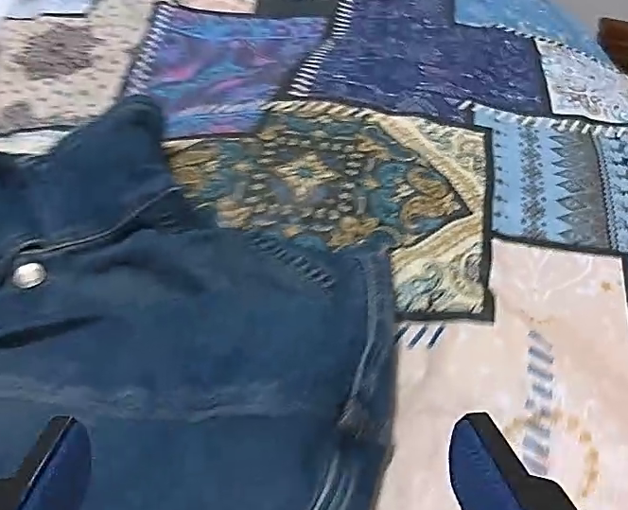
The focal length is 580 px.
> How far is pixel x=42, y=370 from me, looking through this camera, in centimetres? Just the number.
32.0
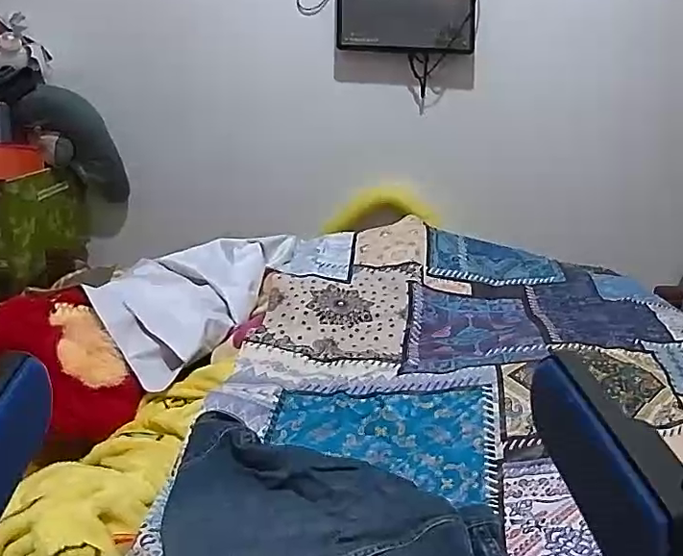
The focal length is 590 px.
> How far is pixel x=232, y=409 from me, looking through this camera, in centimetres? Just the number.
66.6
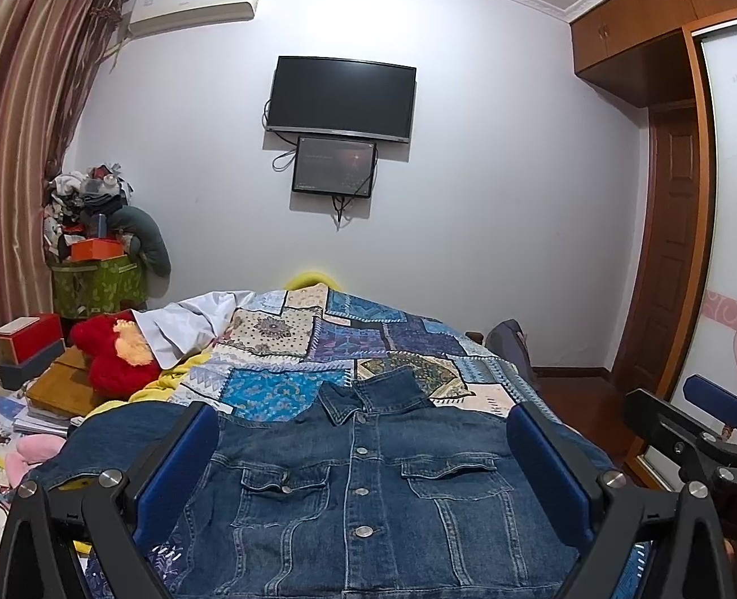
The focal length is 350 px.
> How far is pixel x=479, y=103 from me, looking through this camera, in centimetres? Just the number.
165.0
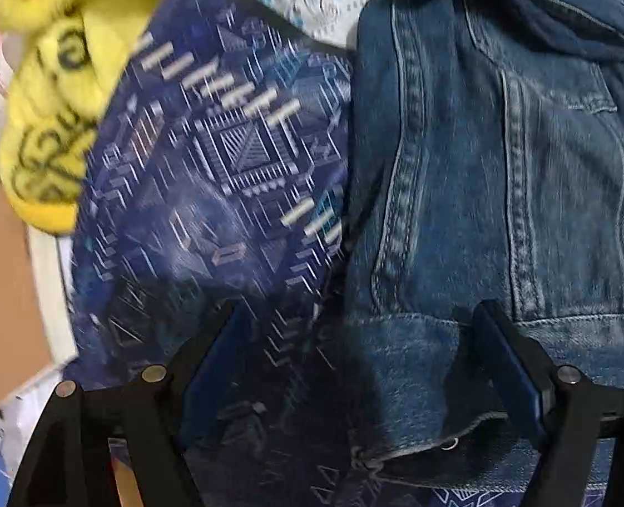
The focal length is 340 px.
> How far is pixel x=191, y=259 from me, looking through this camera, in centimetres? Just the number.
12.4
